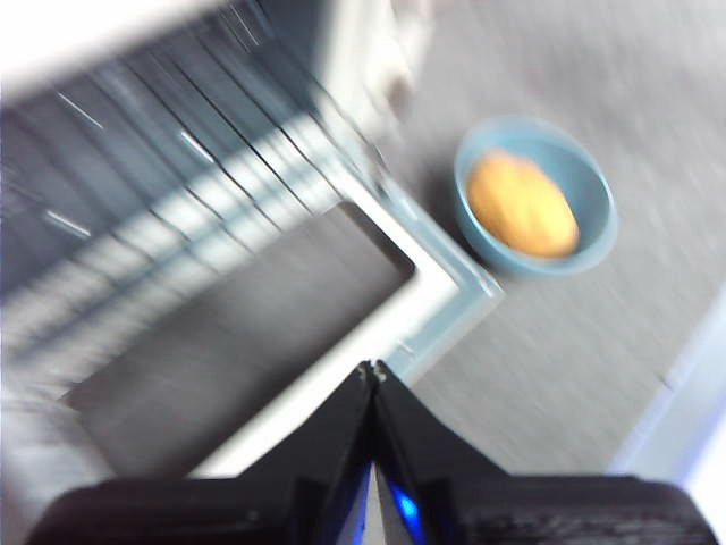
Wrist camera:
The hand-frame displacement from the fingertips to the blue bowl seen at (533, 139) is 5.0in right, 1.1in up and 12.5in forward.
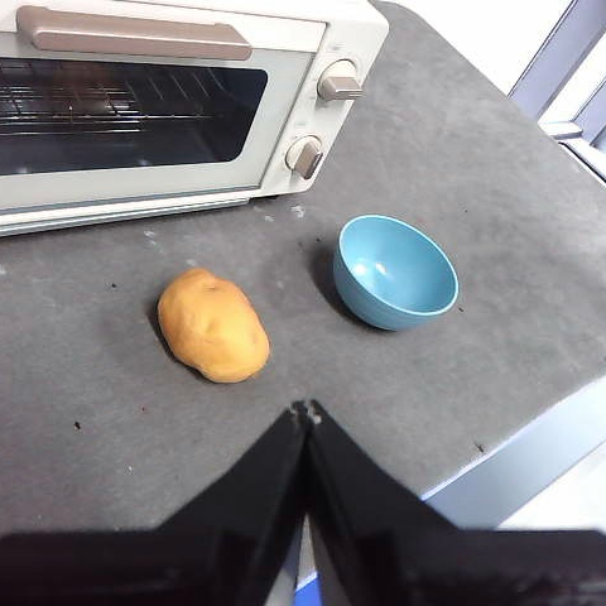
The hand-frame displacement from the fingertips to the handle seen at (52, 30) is 5.2in left, 3.9in up and 8.8in forward.
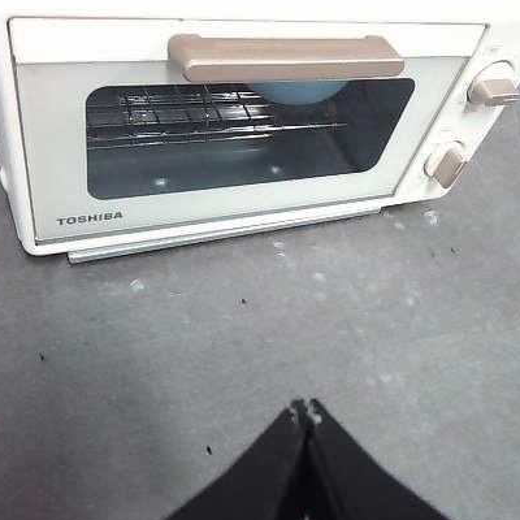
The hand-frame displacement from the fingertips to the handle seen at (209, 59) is 1.9in left, 3.1in up and 8.4in forward.
